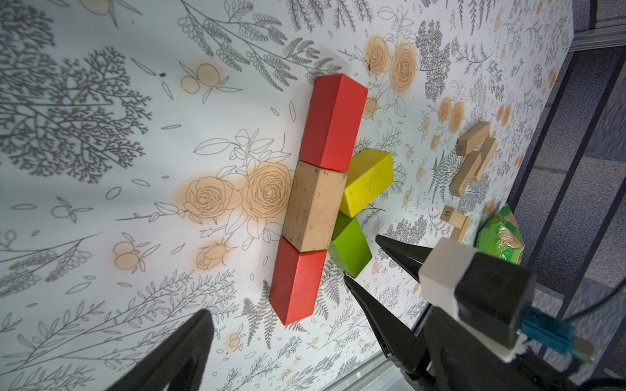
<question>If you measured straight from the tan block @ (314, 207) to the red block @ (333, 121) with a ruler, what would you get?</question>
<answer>Approximately 5.6 centimeters.</answer>
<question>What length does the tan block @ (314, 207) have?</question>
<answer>close to 5.9 centimeters</answer>
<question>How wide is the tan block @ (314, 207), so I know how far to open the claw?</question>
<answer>Probably around 3.8 centimeters.</answer>
